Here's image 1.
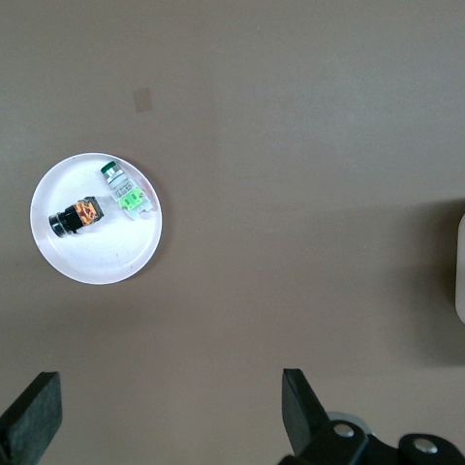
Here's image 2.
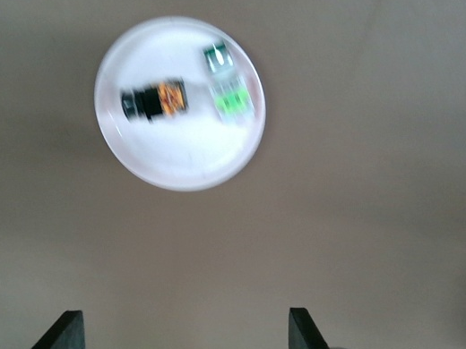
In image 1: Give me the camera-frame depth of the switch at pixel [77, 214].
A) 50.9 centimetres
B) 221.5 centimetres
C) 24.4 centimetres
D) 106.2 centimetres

A) 50.9 centimetres

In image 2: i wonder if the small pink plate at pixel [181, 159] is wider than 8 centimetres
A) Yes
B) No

A) Yes

